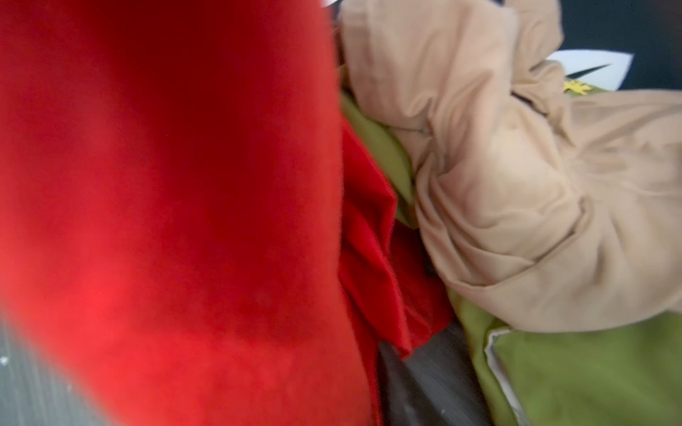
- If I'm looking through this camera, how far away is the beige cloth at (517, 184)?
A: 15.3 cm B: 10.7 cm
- B
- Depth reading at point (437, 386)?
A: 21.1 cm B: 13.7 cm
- B
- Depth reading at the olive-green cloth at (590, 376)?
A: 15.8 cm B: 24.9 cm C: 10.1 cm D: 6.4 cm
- C
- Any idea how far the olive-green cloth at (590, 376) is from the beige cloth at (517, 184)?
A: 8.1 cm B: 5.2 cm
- A
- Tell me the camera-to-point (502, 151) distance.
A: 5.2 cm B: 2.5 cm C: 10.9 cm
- C
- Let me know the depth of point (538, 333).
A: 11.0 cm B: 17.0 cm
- A
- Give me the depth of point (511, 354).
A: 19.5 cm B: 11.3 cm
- B
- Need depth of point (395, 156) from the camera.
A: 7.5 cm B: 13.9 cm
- B
